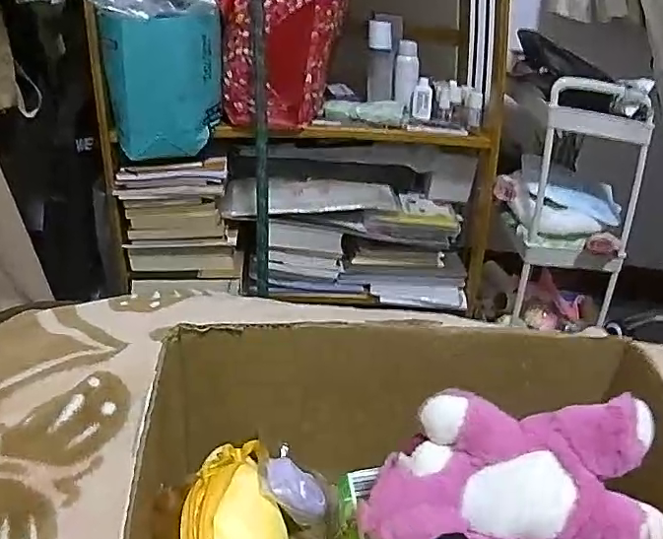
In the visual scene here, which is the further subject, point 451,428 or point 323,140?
point 323,140

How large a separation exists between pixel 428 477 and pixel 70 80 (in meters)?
1.053

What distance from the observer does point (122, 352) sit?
17.74 inches

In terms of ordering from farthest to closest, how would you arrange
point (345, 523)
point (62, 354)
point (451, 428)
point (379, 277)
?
point (379, 277) > point (62, 354) > point (345, 523) > point (451, 428)

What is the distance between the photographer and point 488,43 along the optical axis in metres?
1.040

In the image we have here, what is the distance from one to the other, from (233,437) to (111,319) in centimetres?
25.6

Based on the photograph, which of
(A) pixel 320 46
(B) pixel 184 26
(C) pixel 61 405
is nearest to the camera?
(C) pixel 61 405

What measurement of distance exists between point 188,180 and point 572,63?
659 millimetres

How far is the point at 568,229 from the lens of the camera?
958 millimetres

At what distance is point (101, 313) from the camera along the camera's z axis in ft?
1.685

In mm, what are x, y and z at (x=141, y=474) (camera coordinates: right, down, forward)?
(-63, 69, 190)

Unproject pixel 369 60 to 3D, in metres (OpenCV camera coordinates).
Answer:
(0.083, -0.379, 1.065)

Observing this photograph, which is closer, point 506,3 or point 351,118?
point 506,3

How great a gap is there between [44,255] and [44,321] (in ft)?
1.907

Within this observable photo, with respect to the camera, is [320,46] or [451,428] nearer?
[451,428]

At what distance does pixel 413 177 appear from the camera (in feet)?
3.780

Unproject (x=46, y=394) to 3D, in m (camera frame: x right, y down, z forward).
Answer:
(-0.205, 0.088, 0.398)

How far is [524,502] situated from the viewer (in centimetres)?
20.3

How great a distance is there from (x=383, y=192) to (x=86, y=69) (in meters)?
0.589

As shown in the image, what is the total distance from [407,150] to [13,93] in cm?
69.8

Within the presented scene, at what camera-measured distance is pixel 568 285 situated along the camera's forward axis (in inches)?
53.92

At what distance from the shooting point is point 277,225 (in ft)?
3.584

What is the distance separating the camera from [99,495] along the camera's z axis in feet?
1.043
